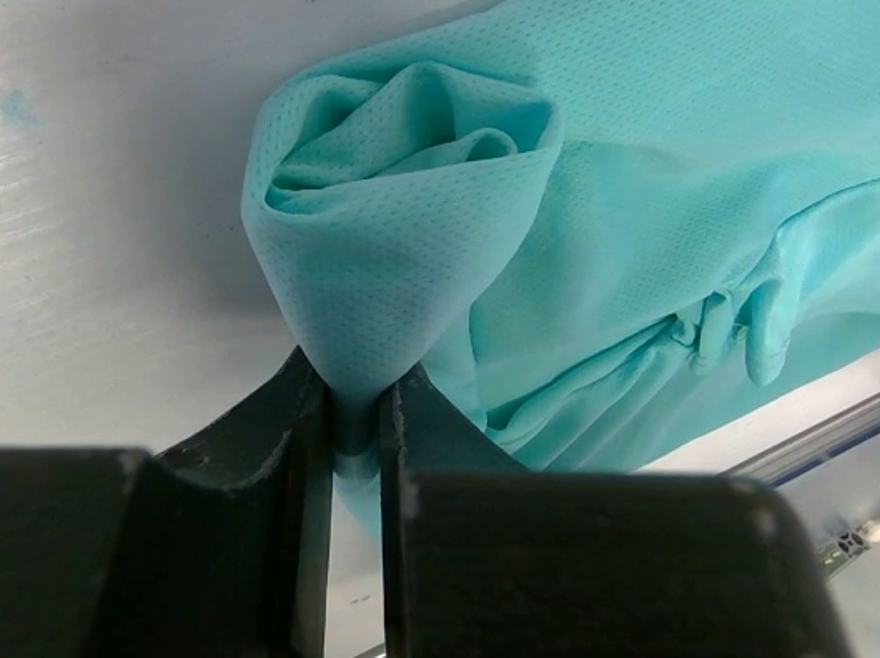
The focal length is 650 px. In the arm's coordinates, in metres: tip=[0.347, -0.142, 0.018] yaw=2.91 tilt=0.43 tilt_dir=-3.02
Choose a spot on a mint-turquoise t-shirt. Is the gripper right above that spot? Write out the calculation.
Mint-turquoise t-shirt: pixel (659, 143)
Spot straight below the gripper: (354, 320)
Gap right in the picture ≈ 0.071 m
Gap up in the picture ≈ 0.035 m
Picture right, in the arm's axes = (cos(yaw), sin(yaw)) = (cos(2.91), sin(2.91)) = (-0.973, 0.230)
Picture up, in the arm's axes = (-sin(yaw), cos(yaw)) = (-0.230, -0.973)
Move = gap right * picture right + gap up * picture up = 0.071 * (-0.973, 0.230) + 0.035 * (-0.230, -0.973) = (-0.077, -0.018) m
Target = tip + move = (0.347, -0.142) + (-0.077, -0.018) = (0.270, -0.160) m
Distance to move = sqrt((-0.077)^2 + (-0.018)^2) = 0.079 m
Lined up (within 0.02 m)? 0.079 >= 0.02, so no
